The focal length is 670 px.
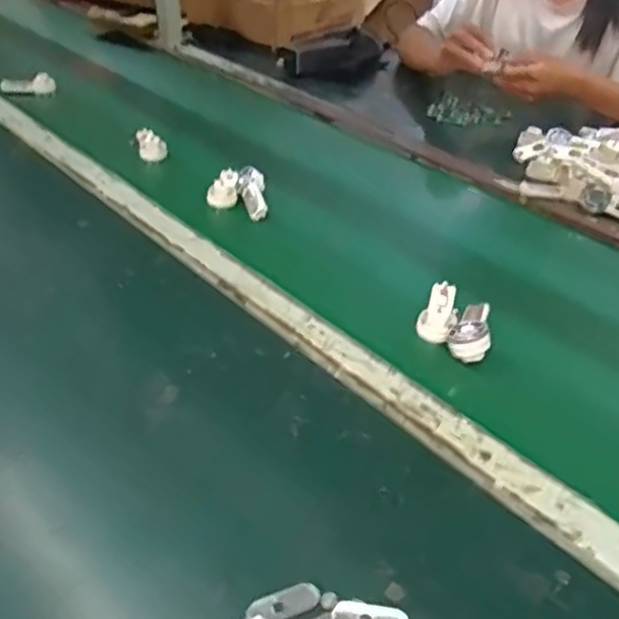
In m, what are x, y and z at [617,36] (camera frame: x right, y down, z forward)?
(0.520, -0.461, 1.149)

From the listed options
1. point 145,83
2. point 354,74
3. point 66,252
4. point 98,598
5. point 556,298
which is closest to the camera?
point 98,598

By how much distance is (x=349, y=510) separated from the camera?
0.528 meters

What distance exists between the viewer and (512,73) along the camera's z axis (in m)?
1.089

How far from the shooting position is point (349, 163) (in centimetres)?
107.7

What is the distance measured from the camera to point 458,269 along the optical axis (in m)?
1.033

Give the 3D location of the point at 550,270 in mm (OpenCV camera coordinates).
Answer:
(355, -58, 997)

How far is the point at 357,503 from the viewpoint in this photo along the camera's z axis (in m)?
0.532

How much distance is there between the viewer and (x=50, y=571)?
0.472 m

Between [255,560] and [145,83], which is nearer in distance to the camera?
[255,560]

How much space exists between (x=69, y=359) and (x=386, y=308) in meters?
0.562

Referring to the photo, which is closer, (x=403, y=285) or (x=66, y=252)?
(x=66, y=252)

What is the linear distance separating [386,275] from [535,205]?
252 millimetres

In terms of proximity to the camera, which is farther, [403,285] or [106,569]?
[403,285]

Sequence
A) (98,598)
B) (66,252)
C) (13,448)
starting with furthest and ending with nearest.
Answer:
(66,252), (13,448), (98,598)

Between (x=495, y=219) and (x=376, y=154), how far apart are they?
21.1 cm

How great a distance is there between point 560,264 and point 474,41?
374mm

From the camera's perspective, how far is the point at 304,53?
1.260 m

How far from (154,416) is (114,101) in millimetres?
1015

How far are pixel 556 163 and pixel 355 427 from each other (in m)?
0.563

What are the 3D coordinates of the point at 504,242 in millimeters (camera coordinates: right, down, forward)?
(292, -100, 1011)

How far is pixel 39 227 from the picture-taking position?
83.0cm

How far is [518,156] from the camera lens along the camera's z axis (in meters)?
1.009
